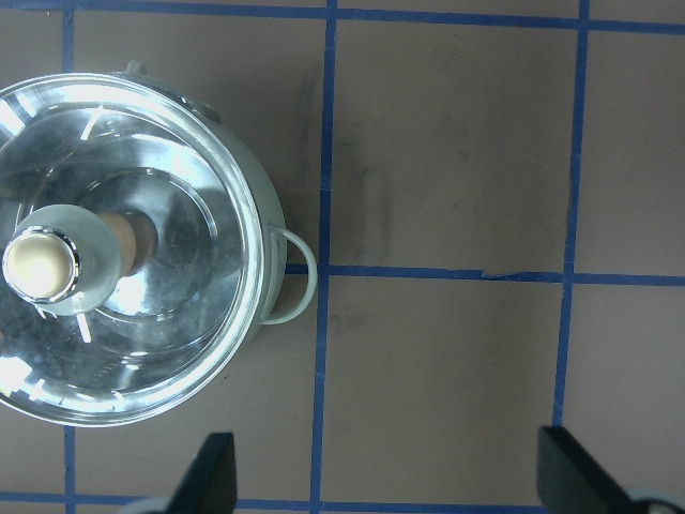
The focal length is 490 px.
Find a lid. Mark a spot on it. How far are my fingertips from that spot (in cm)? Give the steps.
Where the fingertips would meet: pixel (382, 439), depth ≈ 16.0 cm
Lid: pixel (99, 144), depth ≈ 38.8 cm
Forward = object depth - fingertip depth = 38.8 - 16.0 = 22.8 cm
Right of the fingertips ≈ -20.7 cm
Down from the fingertips ≈ -14.6 cm
Straight-line distance = √(forward² + right² + down²) = √(22.8² + (-20.7)² + (-14.6)²) = 34.1 cm
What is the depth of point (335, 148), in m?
0.466
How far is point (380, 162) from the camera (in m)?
0.468
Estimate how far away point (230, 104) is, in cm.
46.1
